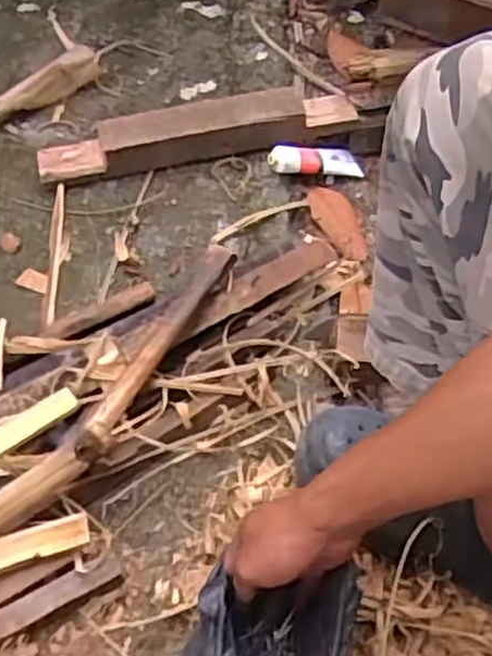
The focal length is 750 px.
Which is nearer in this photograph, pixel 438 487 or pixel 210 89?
pixel 438 487

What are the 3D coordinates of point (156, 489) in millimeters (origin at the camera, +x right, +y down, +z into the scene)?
(-83, 149, 738)

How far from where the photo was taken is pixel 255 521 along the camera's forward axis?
55.2 cm

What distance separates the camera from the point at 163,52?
1046mm

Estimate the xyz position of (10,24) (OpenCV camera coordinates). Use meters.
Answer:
(-0.331, -0.428, 1.044)

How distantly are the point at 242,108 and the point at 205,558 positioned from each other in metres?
0.53

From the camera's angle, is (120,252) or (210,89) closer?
(120,252)

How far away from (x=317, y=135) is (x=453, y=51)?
1.899 ft

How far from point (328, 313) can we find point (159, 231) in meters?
0.22

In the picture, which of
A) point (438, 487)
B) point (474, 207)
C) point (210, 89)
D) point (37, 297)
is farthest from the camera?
point (210, 89)

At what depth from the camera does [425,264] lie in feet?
1.56

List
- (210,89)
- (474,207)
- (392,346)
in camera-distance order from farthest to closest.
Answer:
(210,89), (392,346), (474,207)

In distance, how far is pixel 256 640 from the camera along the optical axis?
0.65 meters

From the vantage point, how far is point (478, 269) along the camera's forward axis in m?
0.42

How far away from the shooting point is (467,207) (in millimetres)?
405

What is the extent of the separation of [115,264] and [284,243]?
196mm

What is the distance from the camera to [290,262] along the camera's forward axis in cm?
79.8

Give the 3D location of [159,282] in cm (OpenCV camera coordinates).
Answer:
(-9.6, -5.3, 85.3)

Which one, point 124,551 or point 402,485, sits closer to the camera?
point 402,485

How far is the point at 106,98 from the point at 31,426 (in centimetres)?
48.1

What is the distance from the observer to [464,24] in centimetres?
114.8

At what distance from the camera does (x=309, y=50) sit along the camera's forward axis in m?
1.11

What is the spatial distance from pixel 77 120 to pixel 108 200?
140 mm
